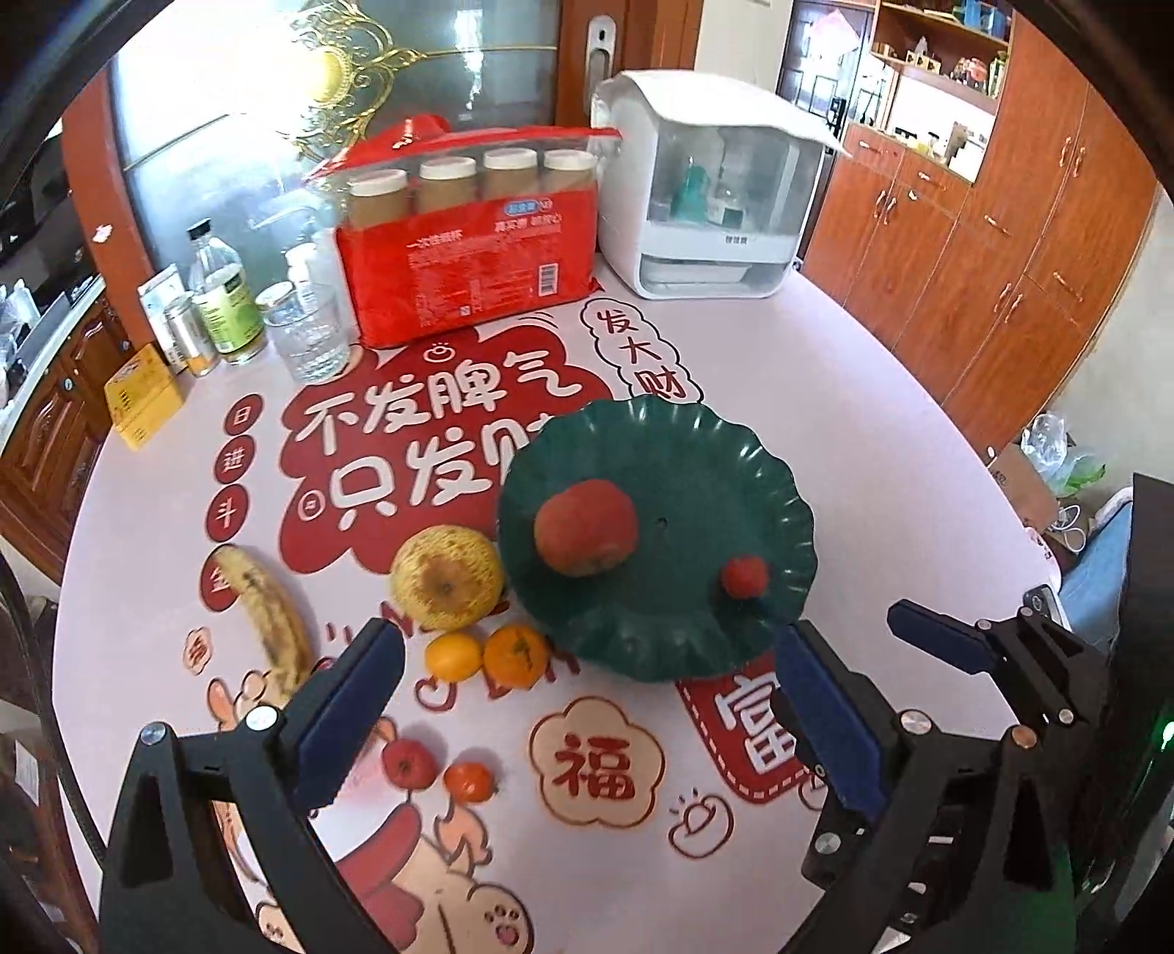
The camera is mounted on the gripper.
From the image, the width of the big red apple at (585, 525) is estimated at 6.8 centimetres.
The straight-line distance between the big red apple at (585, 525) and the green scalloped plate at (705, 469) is 14.4 centimetres.
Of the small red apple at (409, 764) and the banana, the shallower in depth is the small red apple.
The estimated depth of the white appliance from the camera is 41.3 centimetres.
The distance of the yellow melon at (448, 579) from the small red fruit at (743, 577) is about 19.1 centimetres.
